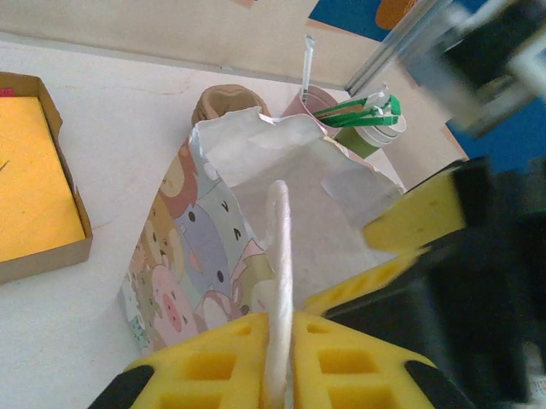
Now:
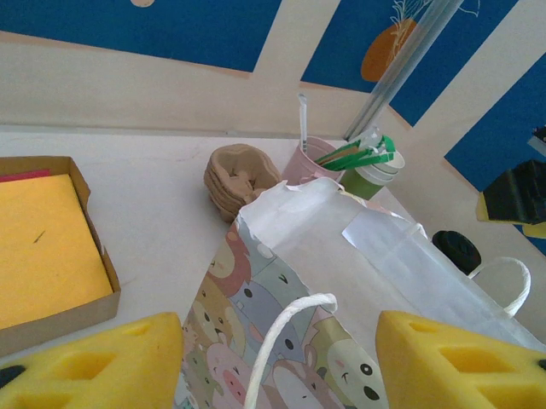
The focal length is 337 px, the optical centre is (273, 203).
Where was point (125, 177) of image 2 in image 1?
[104, 107]
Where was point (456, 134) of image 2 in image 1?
hidden
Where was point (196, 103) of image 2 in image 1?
[190, 29]
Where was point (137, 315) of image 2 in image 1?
[110, 261]
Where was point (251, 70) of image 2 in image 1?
out of view
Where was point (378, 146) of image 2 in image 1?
[383, 107]
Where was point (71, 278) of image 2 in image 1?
[38, 217]
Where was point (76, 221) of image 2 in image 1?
[45, 154]
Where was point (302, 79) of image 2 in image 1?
[310, 16]
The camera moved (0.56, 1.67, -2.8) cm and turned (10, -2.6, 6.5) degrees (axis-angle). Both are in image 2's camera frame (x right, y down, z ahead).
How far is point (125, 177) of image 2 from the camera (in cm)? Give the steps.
Same point in image 1: (104, 107)
Lens distortion: small
With the camera's turn undone = (104, 107) rotated by (-10, 2.6, -6.5) degrees = (121, 187)
Parallax in y = 187 - 177 = 10 px
Pixels from centre = 187 - 203 = -16 px
Depth = (focal length · move down - pixels from centre · move ahead) / parallax = (337 · 1.67 - (-16) · (-2.8)) / 10 = (562.79 - 44.8) / 10 = 517.99 / 10 = 51.8 cm
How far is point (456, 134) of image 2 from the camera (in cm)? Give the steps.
Same point in image 1: hidden, so can't triangulate
Estimated depth ≈ 76.3 cm
